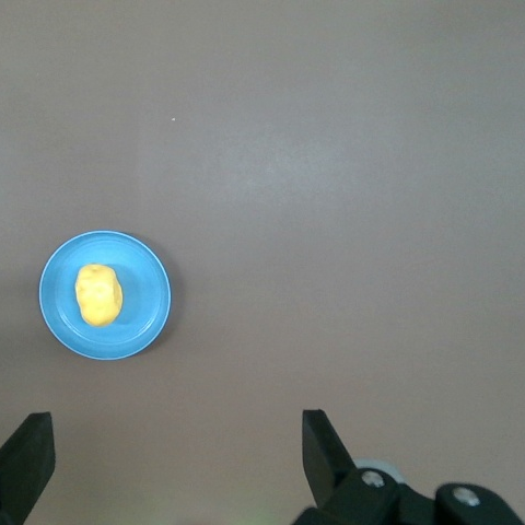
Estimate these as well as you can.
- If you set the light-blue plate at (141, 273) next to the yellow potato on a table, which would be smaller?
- the yellow potato
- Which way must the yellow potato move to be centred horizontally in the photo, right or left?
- right
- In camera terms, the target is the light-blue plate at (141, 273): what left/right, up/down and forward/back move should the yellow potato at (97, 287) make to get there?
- right by 56mm, then up by 18mm, then forward by 46mm
